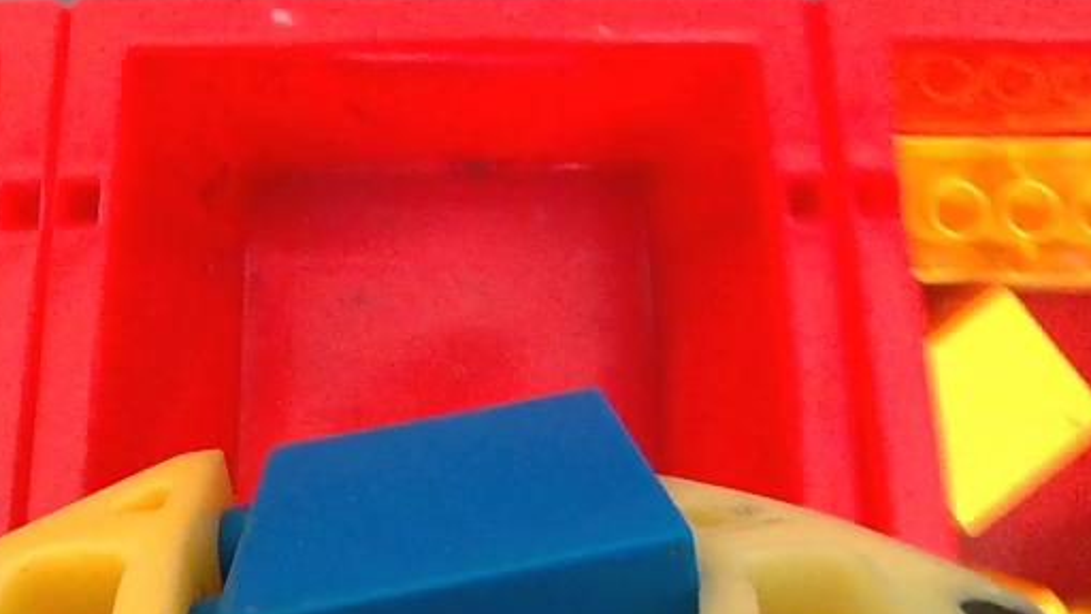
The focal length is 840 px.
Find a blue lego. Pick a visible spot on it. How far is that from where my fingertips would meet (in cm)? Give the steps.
Where the fingertips would meet: at (462, 508), depth ≈ 9.4 cm
Blue lego: at (493, 557), depth ≈ 6.2 cm
Forward = object depth − fingertip depth = 6.2 − 9.4 = -3.2 cm
Right of the fingertips ≈ 0.2 cm
Down from the fingertips ≈ -0.8 cm
Total distance = √(forward² + right² + down²) = √((-3.2)² + 0.2² + (-0.8)²) = 3.3 cm
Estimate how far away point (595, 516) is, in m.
0.066
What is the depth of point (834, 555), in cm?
6.7
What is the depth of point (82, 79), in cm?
13.0
